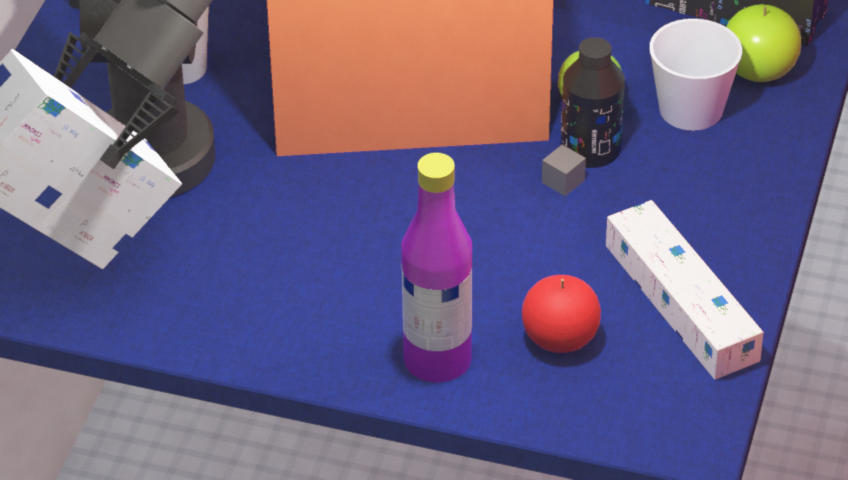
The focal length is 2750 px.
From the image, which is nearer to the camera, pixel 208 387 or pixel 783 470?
pixel 208 387

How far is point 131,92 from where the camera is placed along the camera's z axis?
8.250 feet

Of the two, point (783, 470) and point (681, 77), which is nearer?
point (681, 77)

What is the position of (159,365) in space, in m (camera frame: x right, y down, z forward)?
(-0.233, 0.111, 2.426)

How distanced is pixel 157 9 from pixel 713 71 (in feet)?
2.412

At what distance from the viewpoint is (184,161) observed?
8.411ft

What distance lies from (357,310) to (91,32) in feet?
1.127

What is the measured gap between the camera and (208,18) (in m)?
2.767

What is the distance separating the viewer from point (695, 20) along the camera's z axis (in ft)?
8.655

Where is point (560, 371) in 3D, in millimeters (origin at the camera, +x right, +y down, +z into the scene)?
(120, 115, 2417)

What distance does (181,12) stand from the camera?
6.912 ft

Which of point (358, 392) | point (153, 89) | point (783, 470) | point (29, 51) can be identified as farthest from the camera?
point (783, 470)

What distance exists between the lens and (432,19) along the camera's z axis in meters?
2.517

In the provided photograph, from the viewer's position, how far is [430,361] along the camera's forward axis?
2.391 metres

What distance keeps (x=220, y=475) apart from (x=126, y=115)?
953 millimetres

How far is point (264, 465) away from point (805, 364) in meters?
0.706

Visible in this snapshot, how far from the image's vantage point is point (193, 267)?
251.3cm

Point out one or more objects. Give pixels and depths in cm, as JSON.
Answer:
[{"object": "cup", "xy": [694, 71], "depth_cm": 266.9}, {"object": "bottle", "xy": [437, 279], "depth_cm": 231.9}]
